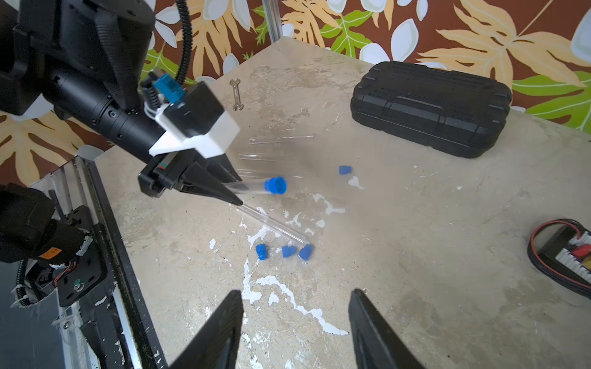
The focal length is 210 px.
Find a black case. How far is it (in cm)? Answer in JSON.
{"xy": [444, 109], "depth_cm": 34.5}
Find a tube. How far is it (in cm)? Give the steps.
Pixel: (269, 139)
Edge pixels: (249, 141), (313, 136)
Span in pixels = sqrt((313 - 249)^2 + (141 - 136)^2) = 64 px
Physical span: about 15.1 cm
Depth = focal length * physical span / span in pixels = 210 * 15.1 / 64 = 49.5 cm
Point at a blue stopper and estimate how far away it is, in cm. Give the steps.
Pixel: (275, 185)
Edge pixels: (264, 185), (287, 185)
Span in pixels = 287 - 264 = 23 px
Physical span: about 2.3 cm
Depth = focal length * physical span / span in pixels = 210 * 2.3 / 23 = 21.0 cm
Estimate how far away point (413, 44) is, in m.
0.484
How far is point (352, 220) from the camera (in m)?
0.341
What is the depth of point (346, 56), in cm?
61.4
